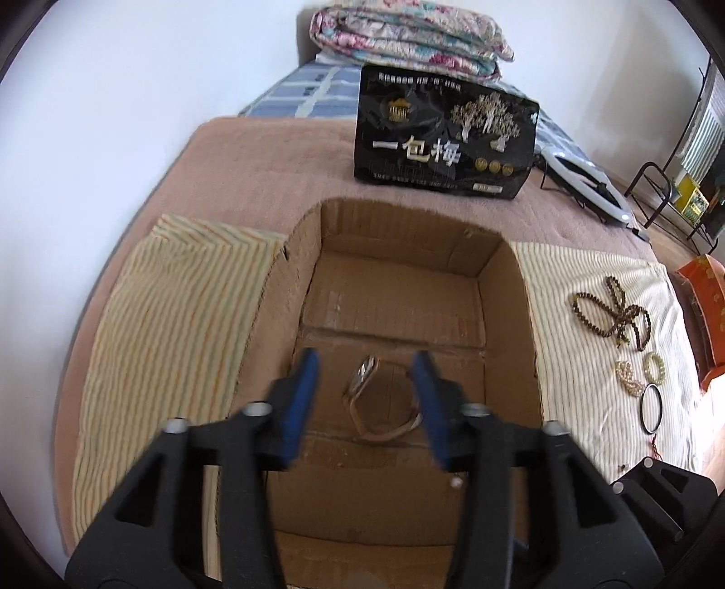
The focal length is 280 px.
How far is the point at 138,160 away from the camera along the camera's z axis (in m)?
0.26

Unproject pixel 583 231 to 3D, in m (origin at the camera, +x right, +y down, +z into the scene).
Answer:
(0.358, -0.088, 0.345)

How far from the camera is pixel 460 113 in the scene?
272 millimetres

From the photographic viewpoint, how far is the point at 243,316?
213 millimetres

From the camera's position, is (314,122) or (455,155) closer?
(455,155)

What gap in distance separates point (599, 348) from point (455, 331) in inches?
7.56

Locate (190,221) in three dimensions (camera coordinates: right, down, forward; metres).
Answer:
(-0.194, -0.072, 0.263)

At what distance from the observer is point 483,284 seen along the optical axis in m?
0.24

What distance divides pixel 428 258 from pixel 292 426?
20.4 centimetres

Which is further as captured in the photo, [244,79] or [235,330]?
[244,79]

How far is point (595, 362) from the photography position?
0.710 feet

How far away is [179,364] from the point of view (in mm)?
183

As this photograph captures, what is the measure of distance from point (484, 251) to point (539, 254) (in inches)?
5.00

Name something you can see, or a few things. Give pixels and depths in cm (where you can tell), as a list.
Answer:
- open cardboard box (512, 290): 19.5 cm
- ring light (584, 181)
- folded quilt (408, 41)
- brown bead string (611, 312)
- black bag (444, 135): 29.1 cm
- dark bangle (650, 407)

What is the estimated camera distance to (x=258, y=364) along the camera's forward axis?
151mm

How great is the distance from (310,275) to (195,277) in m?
0.11

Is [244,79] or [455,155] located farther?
[244,79]

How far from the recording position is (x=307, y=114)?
0.48 metres
